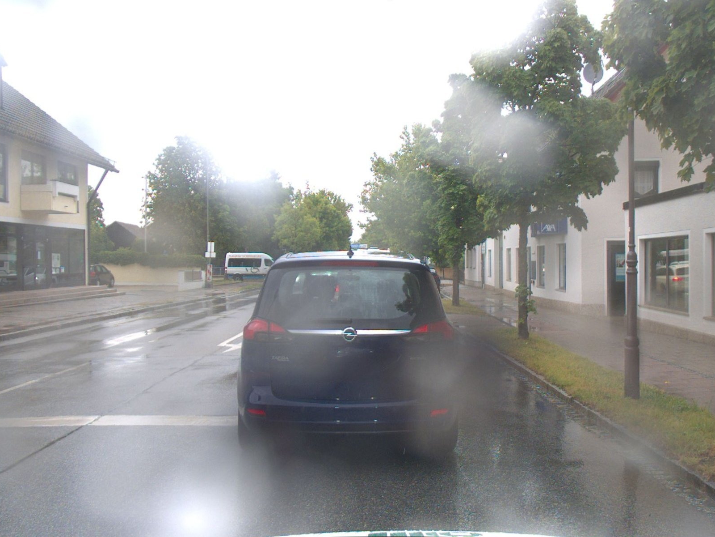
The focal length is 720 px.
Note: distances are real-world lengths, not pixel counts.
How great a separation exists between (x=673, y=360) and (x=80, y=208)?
3074 cm

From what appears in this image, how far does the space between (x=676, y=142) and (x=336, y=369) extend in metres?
3.59

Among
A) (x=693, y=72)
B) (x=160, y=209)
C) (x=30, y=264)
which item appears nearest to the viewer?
(x=693, y=72)

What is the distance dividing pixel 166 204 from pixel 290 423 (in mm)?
51749

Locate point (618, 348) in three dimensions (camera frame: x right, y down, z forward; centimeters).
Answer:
(492, 143, 1341)

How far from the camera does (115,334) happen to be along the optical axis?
17382mm

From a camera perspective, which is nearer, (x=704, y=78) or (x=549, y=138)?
(x=704, y=78)

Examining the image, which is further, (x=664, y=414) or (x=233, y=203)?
(x=233, y=203)

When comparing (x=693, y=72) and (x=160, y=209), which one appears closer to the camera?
(x=693, y=72)

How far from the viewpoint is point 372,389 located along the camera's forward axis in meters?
5.25

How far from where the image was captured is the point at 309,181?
79.9m

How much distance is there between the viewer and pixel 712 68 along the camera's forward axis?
4914 millimetres

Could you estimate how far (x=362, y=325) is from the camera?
17.3 feet

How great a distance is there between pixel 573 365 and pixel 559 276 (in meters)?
16.2

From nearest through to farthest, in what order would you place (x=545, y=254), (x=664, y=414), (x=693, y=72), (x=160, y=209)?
(x=693, y=72), (x=664, y=414), (x=545, y=254), (x=160, y=209)

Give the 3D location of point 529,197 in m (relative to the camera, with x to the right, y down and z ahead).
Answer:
(3.24, -1.28, 13.48)

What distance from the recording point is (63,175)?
3417 cm

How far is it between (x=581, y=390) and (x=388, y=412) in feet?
12.5

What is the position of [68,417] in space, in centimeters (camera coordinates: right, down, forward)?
(-293, 143, 746)

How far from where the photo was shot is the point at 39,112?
122 feet

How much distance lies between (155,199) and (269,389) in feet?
165

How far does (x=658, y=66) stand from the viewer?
232 inches

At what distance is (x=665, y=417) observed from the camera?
22.4 feet
